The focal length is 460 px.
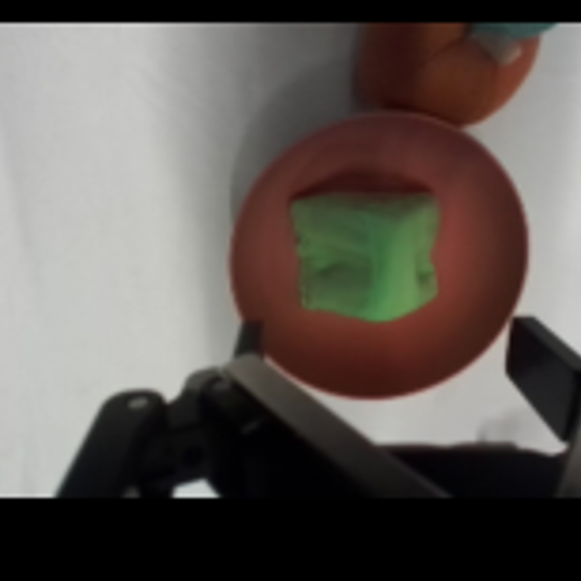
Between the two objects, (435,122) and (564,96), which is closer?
(435,122)

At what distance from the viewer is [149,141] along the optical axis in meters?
0.296

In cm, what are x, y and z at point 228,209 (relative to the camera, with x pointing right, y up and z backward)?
(-4.3, 5.6, -31.2)

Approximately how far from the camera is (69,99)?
28.6 cm

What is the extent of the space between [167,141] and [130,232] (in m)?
0.068

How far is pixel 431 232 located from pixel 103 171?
22.2cm

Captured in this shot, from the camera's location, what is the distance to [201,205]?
0.311 meters

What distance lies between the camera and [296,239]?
1.006ft

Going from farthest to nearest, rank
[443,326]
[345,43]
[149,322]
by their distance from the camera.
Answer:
[149,322], [443,326], [345,43]

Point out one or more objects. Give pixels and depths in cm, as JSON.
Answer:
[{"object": "green triangle", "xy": [367, 258], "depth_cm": 28.7}]

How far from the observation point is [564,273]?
1.095 feet

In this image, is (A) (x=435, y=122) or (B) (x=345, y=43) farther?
(B) (x=345, y=43)

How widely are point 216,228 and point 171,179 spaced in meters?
0.044

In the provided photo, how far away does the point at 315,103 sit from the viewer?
290 millimetres

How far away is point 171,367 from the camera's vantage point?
353mm

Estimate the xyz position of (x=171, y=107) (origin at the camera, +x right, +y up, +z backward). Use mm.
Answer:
(-77, 118, -289)

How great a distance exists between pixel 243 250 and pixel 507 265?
0.531ft

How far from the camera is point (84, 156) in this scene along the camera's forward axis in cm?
29.8
